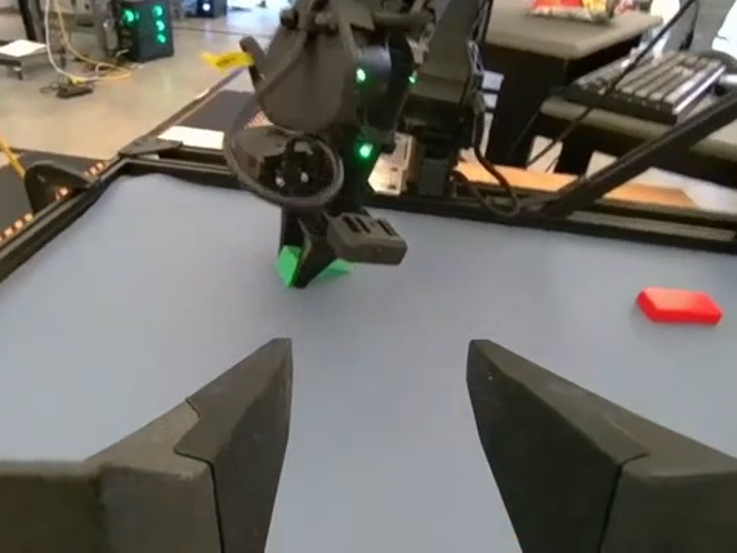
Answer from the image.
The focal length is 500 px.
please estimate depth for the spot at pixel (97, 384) From where the picture was taken, the spot at pixel (97, 384) is about 32.4 cm away.
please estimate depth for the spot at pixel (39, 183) From where the picture was taken, the spot at pixel (39, 183) is about 51.1 cm away.
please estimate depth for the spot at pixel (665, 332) From where the picture was taken, the spot at pixel (665, 332) is about 44.9 cm away.
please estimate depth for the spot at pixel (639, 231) From where the picture was taken, the spot at pixel (639, 231) is about 57.5 cm away.
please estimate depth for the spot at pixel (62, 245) From where the picture was taken, the spot at pixel (62, 245) is about 45.0 cm away.
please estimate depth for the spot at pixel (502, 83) From where the picture was taken, the spot at pixel (502, 83) is about 80.8 cm away.
